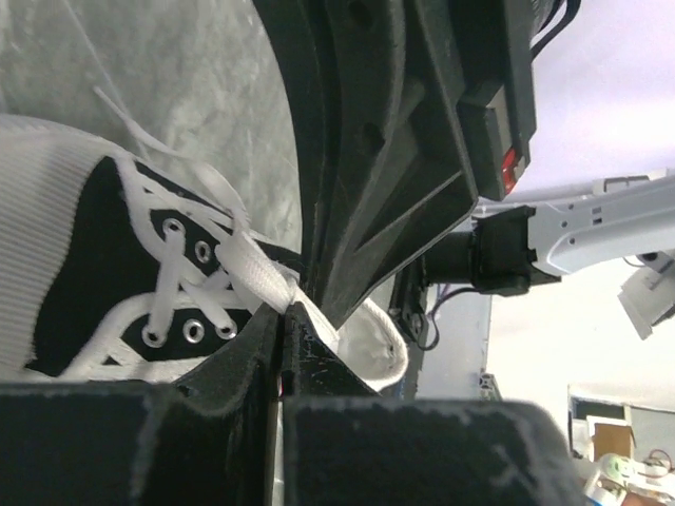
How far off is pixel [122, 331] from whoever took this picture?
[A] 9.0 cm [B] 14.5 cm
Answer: [B]
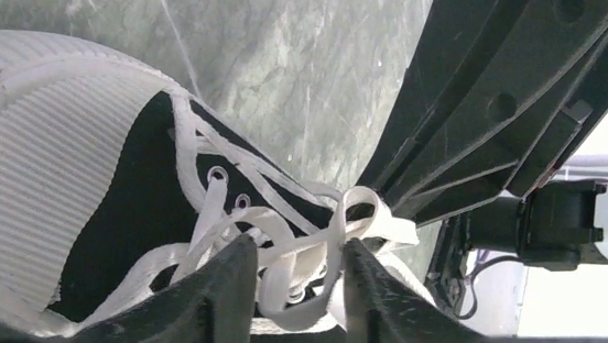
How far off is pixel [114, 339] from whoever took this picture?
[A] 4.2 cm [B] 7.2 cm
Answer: [B]
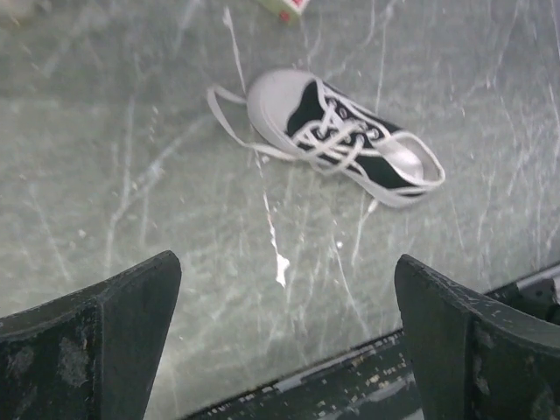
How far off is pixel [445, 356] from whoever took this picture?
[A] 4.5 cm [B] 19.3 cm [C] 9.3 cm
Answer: [C]
